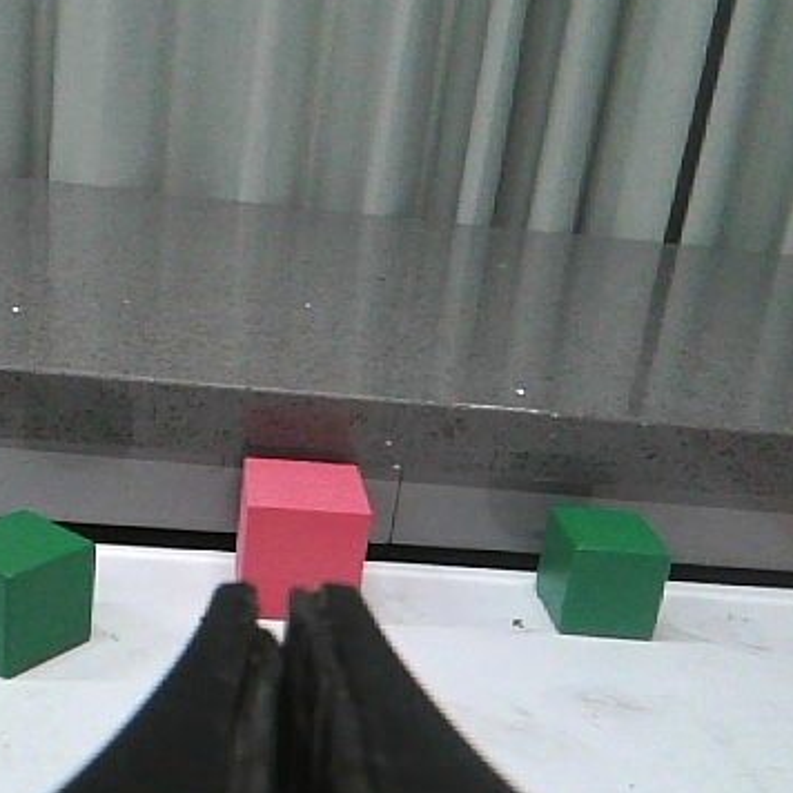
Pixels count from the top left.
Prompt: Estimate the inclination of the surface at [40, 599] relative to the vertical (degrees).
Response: 1

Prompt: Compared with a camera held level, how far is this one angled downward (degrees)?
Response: 18

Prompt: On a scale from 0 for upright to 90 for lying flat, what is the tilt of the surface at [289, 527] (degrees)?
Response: 0

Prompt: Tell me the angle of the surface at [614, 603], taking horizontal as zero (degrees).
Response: 88

